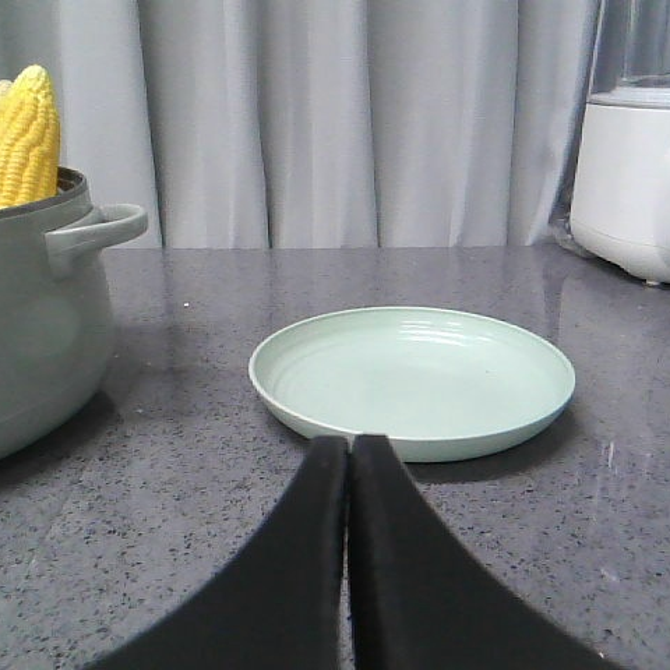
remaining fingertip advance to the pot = 0.21 m
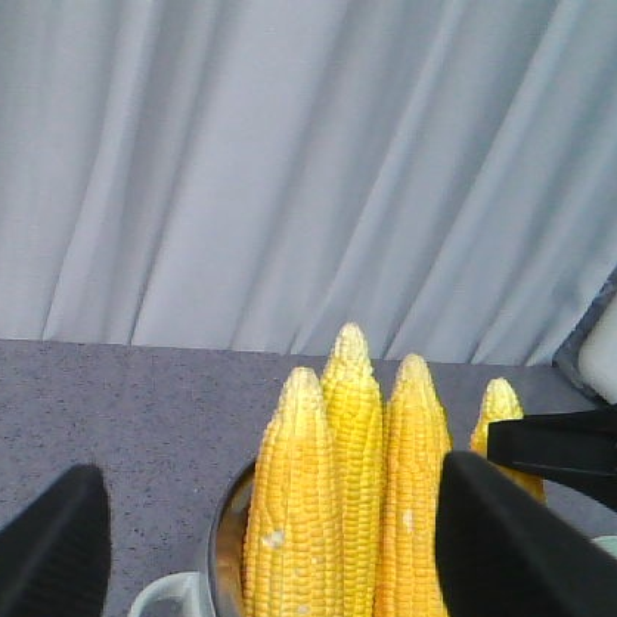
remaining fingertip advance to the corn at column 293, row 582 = 0.17 m
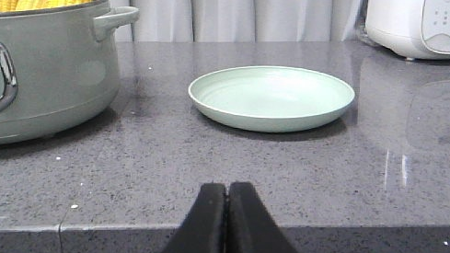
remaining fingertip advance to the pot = 0.30 m
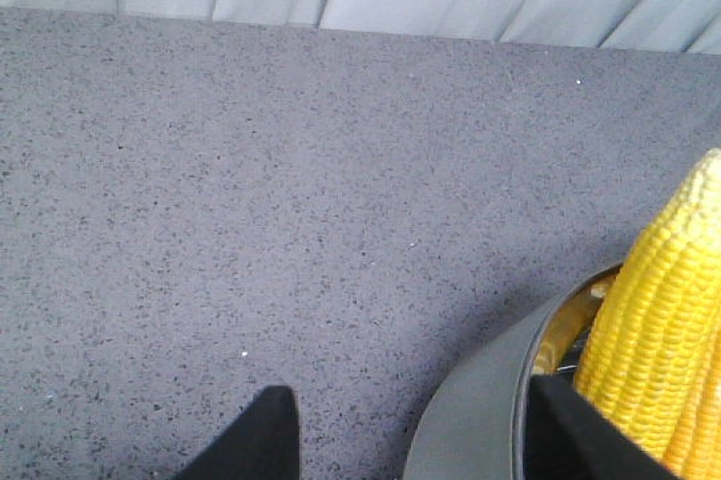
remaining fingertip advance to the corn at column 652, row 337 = 0.14 m
